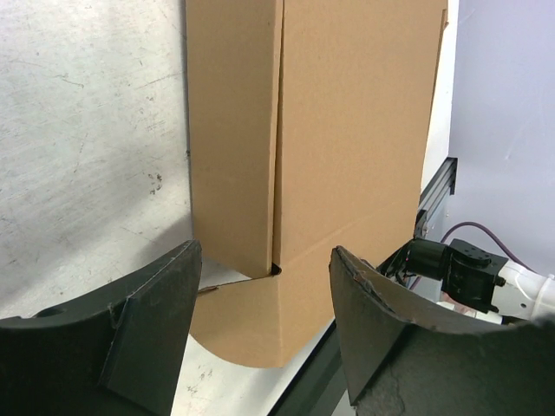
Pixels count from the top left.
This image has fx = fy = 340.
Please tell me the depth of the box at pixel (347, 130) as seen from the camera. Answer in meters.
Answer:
0.213
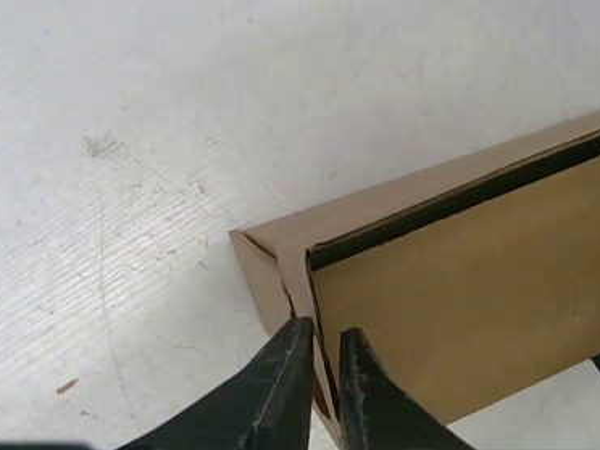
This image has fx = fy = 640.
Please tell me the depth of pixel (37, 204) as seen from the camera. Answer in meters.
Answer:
0.345
